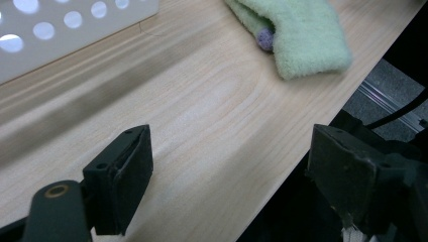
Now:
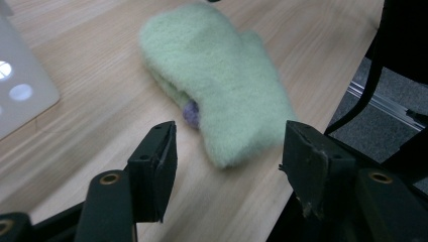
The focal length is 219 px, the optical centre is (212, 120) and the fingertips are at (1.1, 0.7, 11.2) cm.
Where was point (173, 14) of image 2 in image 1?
out of view
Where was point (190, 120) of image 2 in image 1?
[264, 42]
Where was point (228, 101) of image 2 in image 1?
[300, 28]
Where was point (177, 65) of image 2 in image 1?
out of view
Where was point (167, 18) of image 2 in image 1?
out of view
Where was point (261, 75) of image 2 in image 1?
[325, 15]
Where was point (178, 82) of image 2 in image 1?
[261, 6]
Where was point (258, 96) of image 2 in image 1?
[322, 30]
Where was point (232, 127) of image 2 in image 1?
[302, 46]
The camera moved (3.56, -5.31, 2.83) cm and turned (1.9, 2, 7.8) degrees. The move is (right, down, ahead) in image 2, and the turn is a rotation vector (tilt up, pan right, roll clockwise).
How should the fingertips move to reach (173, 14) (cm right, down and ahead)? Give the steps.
In image 1: out of view, so can't triangulate
Depth by eye ≈ 14.4 cm
Right of the camera = (x − centre x) × depth ÷ focal length = (173 − 212) × 14.4 ÷ 219 = -2.6 cm
Down from the camera = (y − centre y) × depth ÷ focal length = (14 − 120) × 14.4 ÷ 219 = -7.0 cm
From the fingertips = (right, down, depth) − fingertips = (-2.6, -7.0, 14.4) − (1.1, 0.7, 11.2) = (-3.7, -7.7, 3.2) cm
If I closed now, would that point be between the fingertips? no
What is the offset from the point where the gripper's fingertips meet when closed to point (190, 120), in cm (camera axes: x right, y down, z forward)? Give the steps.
In image 1: (264, 42)
Lens distortion: small
With the camera's turn undone = (264, 42) rotated by (-1.9, -2, -7.8) degrees = (245, 45)
Parallax in y = 45 − 120 = -75 px
Pixels from centre = 45 − 120 = -75 px
Depth = (focal length × move down − pixels from centre × move ahead) ÷ parallax = (219 × (-5.31) − (-75) × 2.83) ÷ (-75) = (-1162.89 − (-212.25)) ÷ (-75) = -950.64 ÷ (-75) = 12.7 cm
Right of the camera = (x − centre x) × depth ÷ focal length = (190 − 212) × 12.7 ÷ 219 = -1.3 cm
Down from the camera = (y − centre y) × depth ÷ focal length = (120 − 120) × 12.7 ÷ 219 = 0.0 cm
From the fingertips = (right, down, depth) − fingertips = (-1.3, 0.0, 12.7) − (1.1, 0.7, 11.2) = (-2.4, -0.7, 1.5) cm
If I closed now, would that point be between the fingertips? maybe
